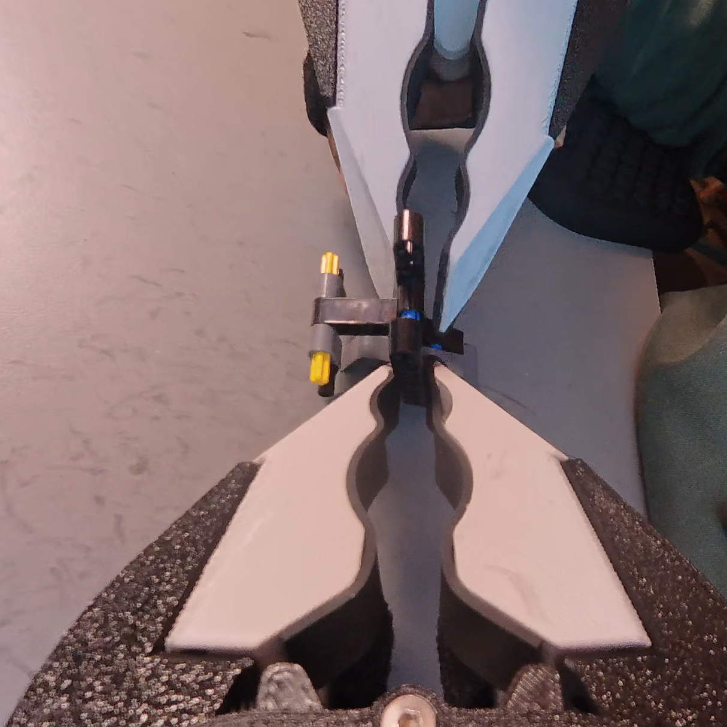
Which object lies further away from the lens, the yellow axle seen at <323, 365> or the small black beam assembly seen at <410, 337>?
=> yellow axle
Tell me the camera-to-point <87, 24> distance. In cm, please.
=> 21.3
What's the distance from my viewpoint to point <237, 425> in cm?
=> 16.5
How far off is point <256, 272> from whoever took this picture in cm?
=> 19.4
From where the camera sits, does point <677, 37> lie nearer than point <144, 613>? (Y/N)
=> N
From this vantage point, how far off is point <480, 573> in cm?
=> 6.9
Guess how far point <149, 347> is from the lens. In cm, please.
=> 16.7
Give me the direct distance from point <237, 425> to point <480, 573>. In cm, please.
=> 11.4
